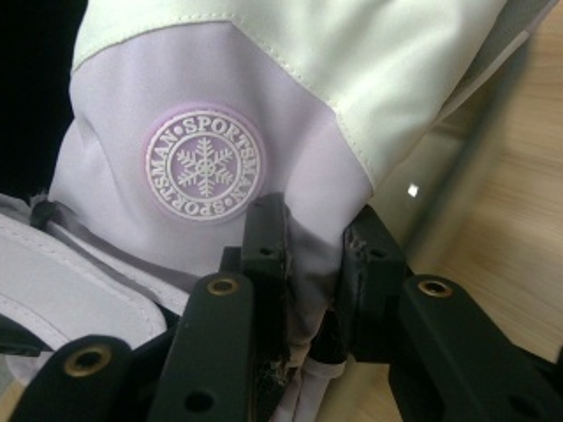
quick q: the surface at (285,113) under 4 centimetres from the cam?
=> no
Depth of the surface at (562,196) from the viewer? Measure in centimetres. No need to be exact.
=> 21 centimetres or so.
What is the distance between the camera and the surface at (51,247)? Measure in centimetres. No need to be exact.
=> Its depth is about 9 centimetres.
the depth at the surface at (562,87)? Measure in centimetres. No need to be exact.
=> It's 24 centimetres away.
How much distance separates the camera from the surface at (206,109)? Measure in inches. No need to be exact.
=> Roughly 3 inches.
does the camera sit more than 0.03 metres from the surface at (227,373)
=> yes
